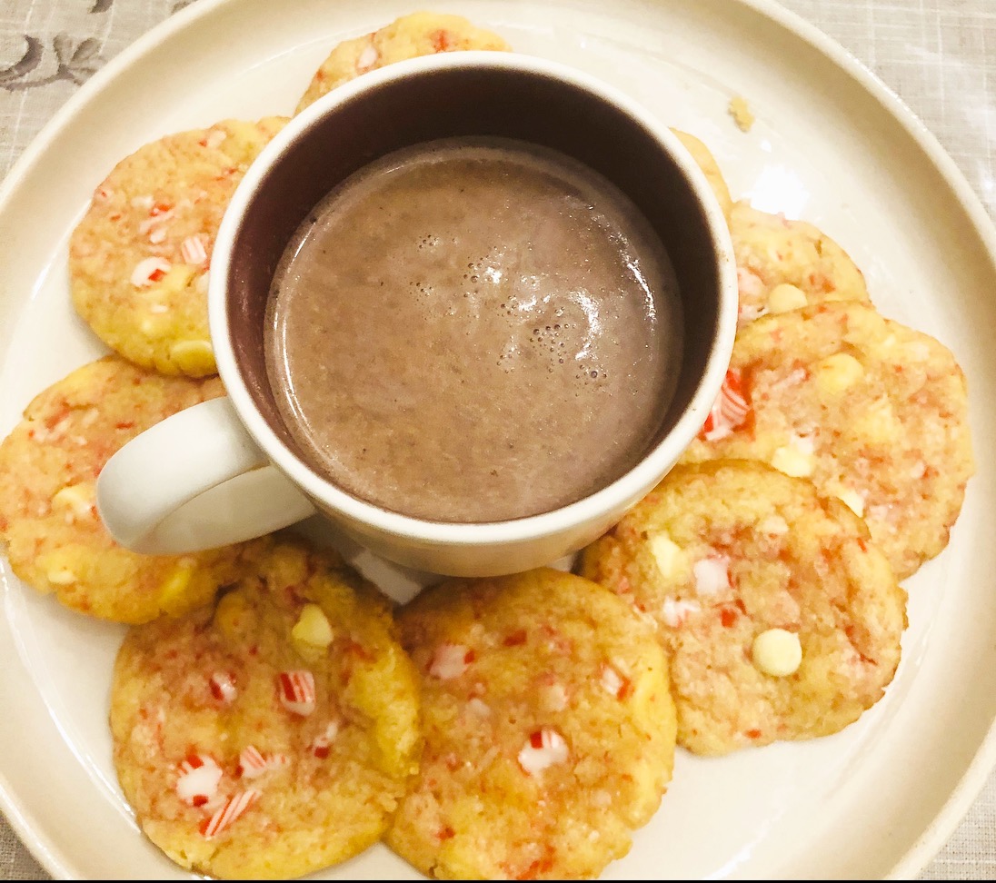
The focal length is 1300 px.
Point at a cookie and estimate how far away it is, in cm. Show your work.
Location: (757, 603)
Edges: (650, 496), (864, 708)
Size in pixels = √((864 - 650)² + (708 - 496)²) = 301 px
Actual size ≈ 6.3 cm
Distance = focal length × actual size / size in pixels = 1300 × 6.3 / 301 = 27.2 cm
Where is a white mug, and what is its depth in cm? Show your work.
Location: (271, 201)
Edges: (116, 540), (664, 126)
Size in pixels = √((664 - 116)² + (540 - 126)²) = 687 px
Actual size ≈ 12.5 cm
Distance = focal length × actual size / size in pixels = 1300 × 12.5 / 687 = 23.7 cm
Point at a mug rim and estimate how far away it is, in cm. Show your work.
Location: (502, 528)
Edges: (211, 272), (725, 361)
Size in pixels = √((725 - 211)² + (361 - 272)²) = 522 px
Actual size ≈ 8.9 cm
Distance = focal length × actual size / size in pixels = 1300 × 8.9 / 522 = 22.2 cm
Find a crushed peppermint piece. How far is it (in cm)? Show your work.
Location: (727, 409)
Edges: (714, 440), (739, 372)
Size in pixels = √((739 - 714)² + (440 - 372)²) = 72 px
Actual size ≈ 1.6 cm
Distance = focal length × actual size / size in pixels = 1300 × 1.6 / 72 = 28.9 cm
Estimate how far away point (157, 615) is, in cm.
27.1
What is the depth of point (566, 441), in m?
0.24
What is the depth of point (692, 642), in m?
0.27
